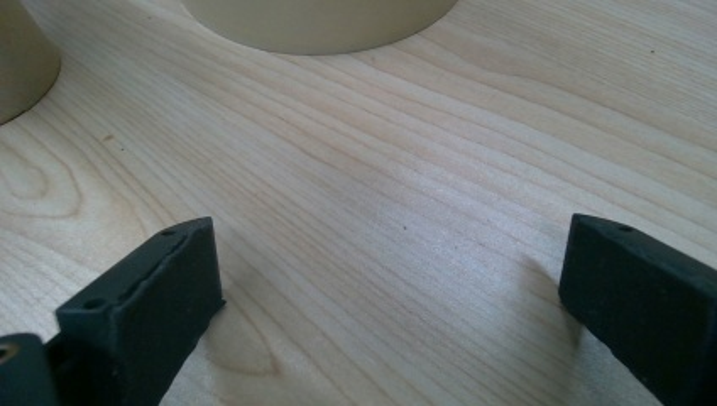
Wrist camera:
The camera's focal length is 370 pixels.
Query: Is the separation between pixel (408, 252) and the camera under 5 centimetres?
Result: No
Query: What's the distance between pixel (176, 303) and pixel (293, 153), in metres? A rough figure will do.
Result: 0.06 metres
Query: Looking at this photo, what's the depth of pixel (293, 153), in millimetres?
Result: 119 millimetres
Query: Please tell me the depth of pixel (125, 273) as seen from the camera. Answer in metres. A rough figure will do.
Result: 0.06 metres
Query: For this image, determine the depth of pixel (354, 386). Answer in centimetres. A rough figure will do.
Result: 9 centimetres
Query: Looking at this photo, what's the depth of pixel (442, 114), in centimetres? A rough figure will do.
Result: 13 centimetres
